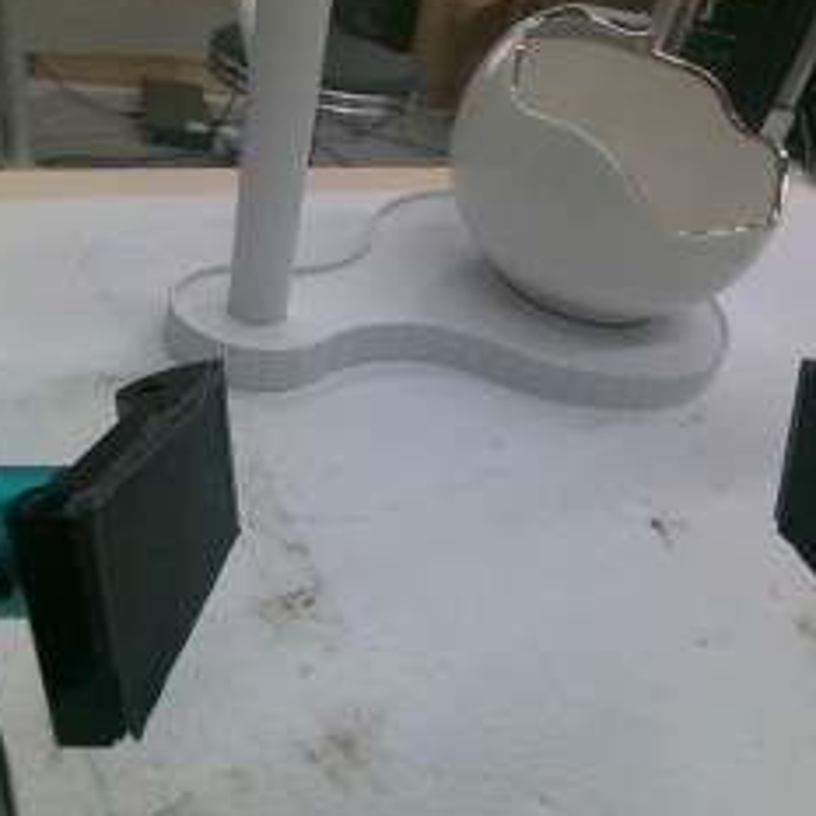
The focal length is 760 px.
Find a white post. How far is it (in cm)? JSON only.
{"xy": [285, 54], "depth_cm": 21.2}
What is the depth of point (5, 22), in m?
1.474
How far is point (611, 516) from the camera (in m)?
0.242
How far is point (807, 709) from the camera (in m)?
0.198
